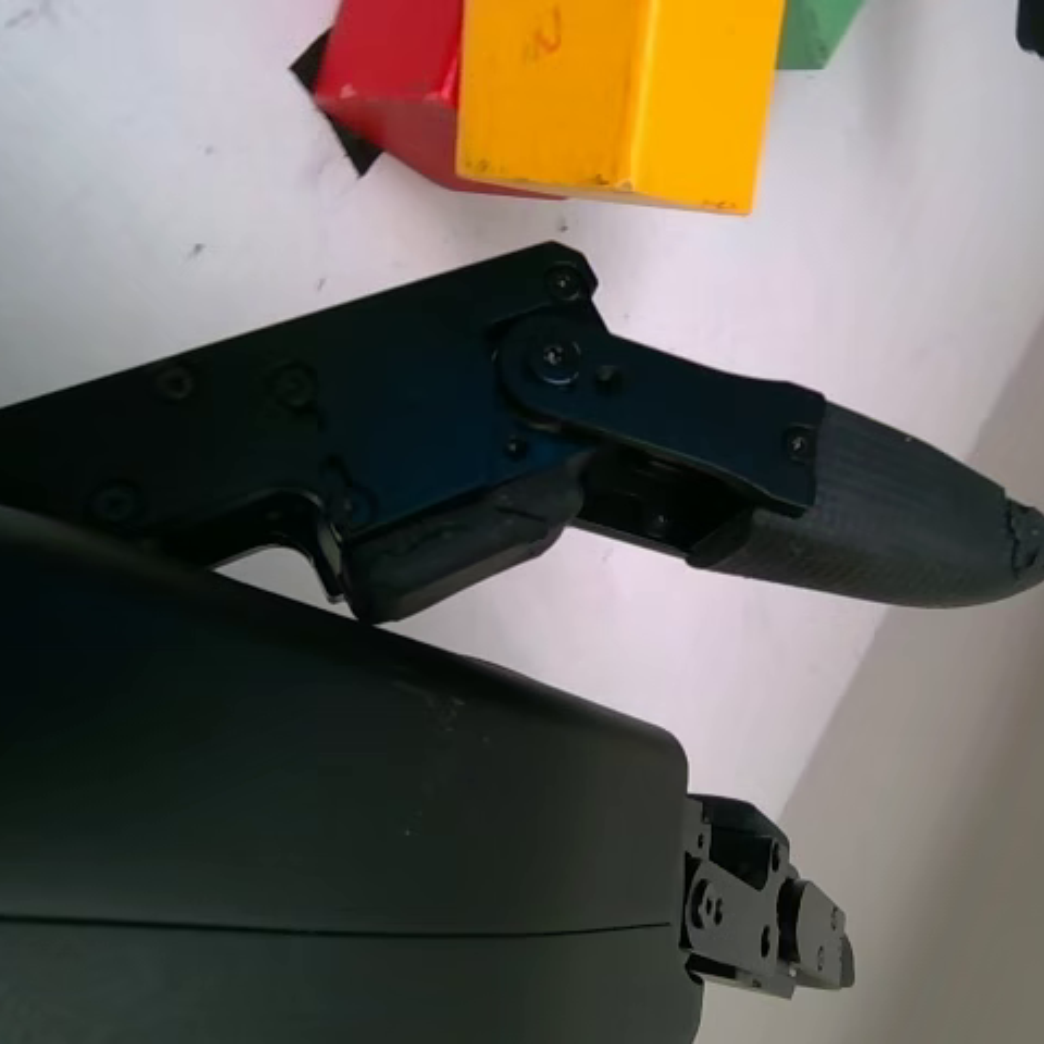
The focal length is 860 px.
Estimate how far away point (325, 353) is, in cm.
8.2
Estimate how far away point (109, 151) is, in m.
0.17
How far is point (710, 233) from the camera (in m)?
0.34
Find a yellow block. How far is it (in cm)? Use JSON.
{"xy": [618, 98], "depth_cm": 14.7}
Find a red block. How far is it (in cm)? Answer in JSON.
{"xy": [390, 98], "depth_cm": 17.6}
